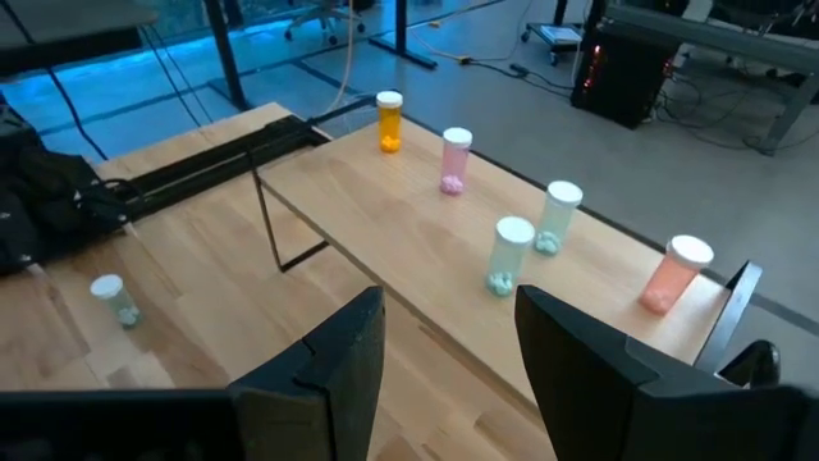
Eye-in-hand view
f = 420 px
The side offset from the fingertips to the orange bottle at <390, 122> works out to 4 centimetres left.
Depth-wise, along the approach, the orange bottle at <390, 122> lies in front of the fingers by 36 centimetres.
